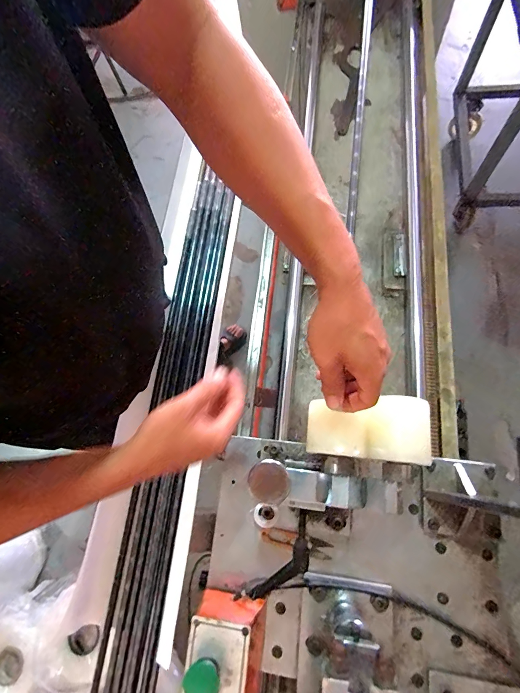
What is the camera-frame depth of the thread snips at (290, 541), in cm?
49.6
